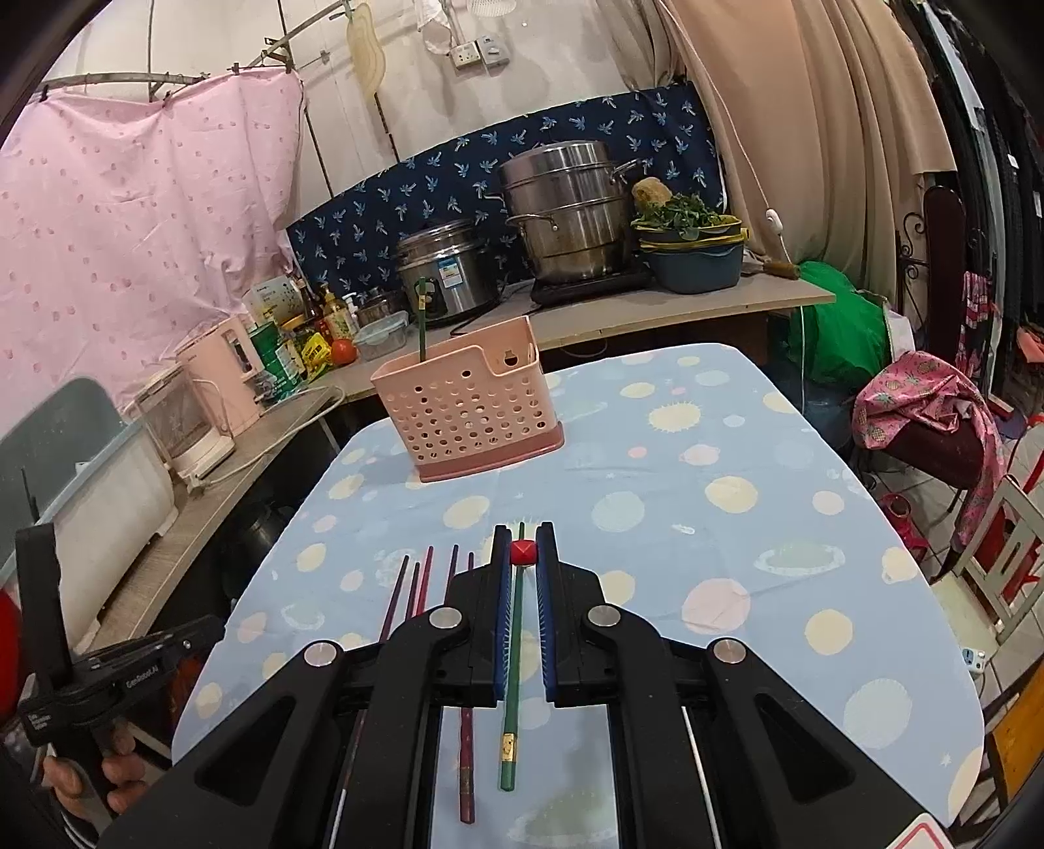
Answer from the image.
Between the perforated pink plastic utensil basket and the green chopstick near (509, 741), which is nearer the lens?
The green chopstick

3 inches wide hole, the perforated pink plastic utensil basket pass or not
No

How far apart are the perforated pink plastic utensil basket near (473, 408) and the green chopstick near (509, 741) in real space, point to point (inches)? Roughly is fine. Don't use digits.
Thirteen inches

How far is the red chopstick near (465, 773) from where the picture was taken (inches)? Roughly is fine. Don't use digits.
Seven inches

